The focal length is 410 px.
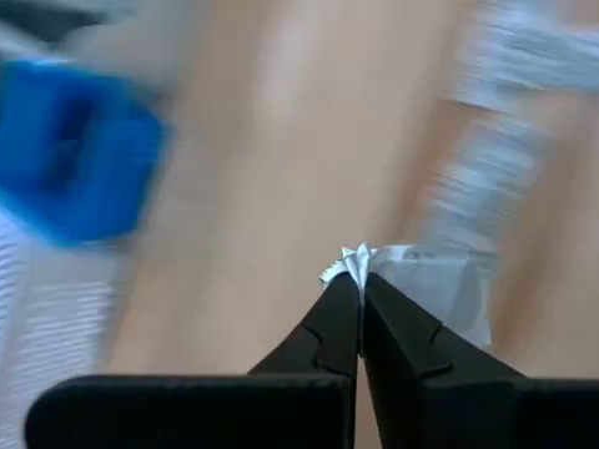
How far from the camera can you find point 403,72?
0.22 m

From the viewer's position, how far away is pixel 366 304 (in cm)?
8.7

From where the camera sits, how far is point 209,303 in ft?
0.91

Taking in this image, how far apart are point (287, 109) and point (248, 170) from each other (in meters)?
0.05

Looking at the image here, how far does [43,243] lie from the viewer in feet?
0.88

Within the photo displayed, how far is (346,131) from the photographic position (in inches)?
9.28

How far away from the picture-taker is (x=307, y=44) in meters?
0.26

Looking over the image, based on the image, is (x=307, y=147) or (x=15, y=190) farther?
(x=15, y=190)

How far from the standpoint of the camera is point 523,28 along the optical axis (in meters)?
0.19

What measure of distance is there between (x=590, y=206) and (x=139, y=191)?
29.2cm

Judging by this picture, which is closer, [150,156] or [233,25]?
[233,25]

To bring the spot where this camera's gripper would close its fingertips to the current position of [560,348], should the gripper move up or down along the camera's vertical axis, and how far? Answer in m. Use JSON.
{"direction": "down", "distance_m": 0.034}

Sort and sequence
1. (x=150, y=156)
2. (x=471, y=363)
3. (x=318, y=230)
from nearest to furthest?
(x=471, y=363) → (x=318, y=230) → (x=150, y=156)

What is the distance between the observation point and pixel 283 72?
0.26m

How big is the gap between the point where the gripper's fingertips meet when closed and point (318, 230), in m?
0.13

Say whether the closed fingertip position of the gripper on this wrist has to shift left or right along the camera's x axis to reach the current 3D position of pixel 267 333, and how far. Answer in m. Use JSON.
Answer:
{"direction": "left", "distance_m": 0.035}

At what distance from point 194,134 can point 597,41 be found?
0.807ft

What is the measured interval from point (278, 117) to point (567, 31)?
0.16 m

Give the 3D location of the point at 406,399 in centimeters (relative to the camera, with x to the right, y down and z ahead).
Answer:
(1.7, 2.8, 6.4)

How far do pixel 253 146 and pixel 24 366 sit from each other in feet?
0.71

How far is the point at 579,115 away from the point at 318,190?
13.6cm

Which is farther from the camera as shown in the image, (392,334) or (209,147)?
(209,147)

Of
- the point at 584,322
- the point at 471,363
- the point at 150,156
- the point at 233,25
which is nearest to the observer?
the point at 471,363

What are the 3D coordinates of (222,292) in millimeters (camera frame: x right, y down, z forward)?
(-51, 45, 271)

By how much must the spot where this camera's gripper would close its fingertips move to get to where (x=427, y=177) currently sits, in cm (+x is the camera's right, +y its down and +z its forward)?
(5.1, -4.4, 9.9)

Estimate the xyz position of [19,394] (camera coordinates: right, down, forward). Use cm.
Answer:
(-19.6, 12.0, 29.0)

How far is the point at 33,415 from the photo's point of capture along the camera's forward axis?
0.04 m
